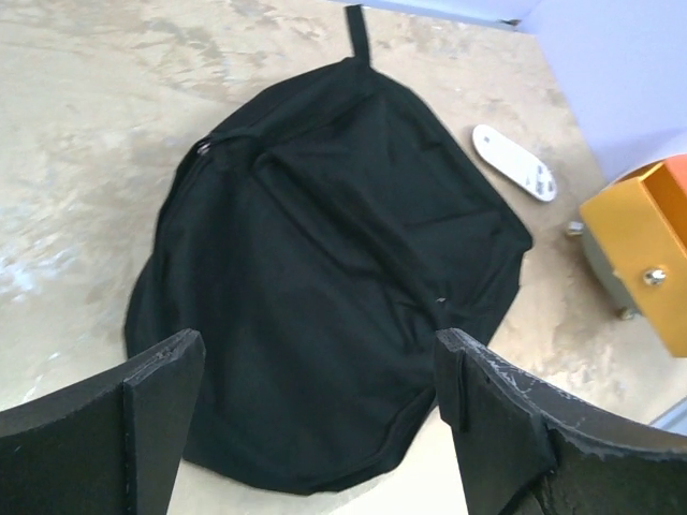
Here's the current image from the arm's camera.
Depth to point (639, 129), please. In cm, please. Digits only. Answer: 77.1
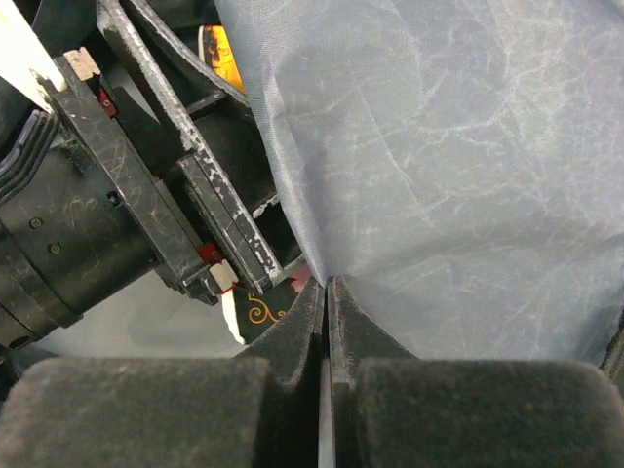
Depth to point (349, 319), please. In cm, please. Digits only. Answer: 10.0
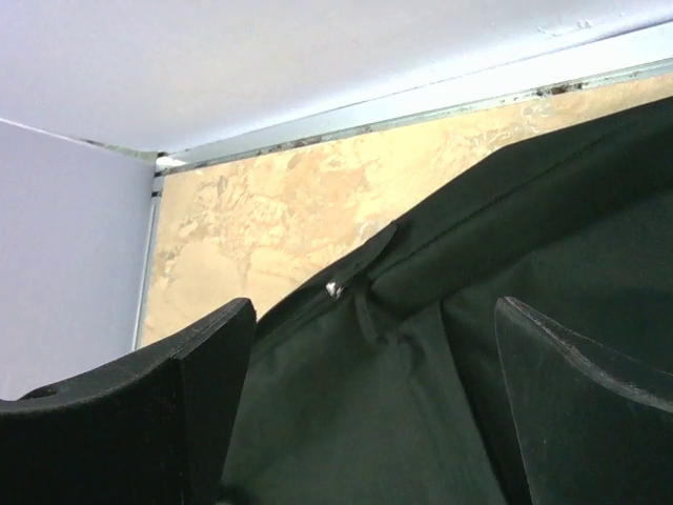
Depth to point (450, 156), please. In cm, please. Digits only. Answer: 31.5
